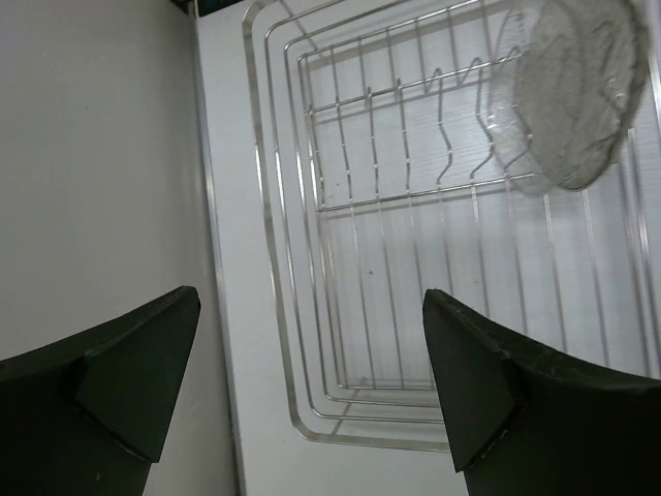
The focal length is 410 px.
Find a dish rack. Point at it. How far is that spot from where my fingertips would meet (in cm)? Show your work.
Where the fingertips would meet: at (308, 297), depth ≈ 14.9 cm
Dish rack: at (390, 202), depth ≈ 43.1 cm
Forward = object depth - fingertip depth = 43.1 - 14.9 = 28.2 cm
Right of the fingertips ≈ 7.8 cm
Down from the fingertips ≈ -7.0 cm
Straight-line distance = √(forward² + right² + down²) = √(28.2² + 7.8² + (-7.0)²) = 30.1 cm
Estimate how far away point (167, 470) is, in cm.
45.8
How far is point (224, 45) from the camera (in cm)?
50.6
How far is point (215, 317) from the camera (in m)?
0.55
